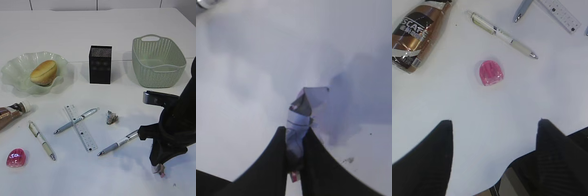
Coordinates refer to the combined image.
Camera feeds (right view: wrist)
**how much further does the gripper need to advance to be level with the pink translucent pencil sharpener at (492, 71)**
Approx. 26.3 cm.

